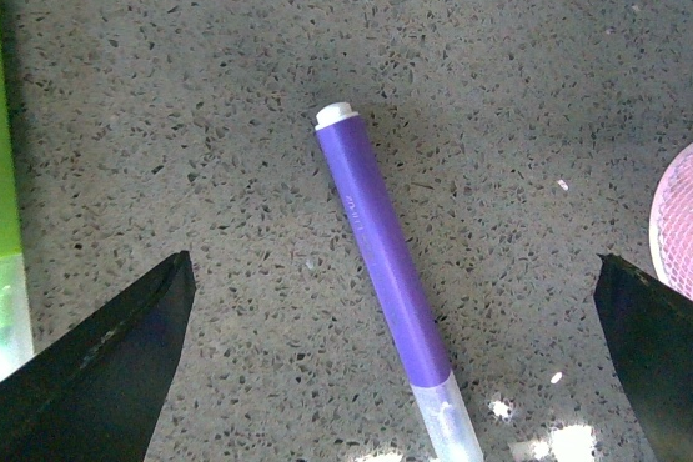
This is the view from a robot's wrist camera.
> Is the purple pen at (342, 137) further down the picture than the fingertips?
no
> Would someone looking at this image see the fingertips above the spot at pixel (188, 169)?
no
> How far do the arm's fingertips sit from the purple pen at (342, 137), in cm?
6.6 cm
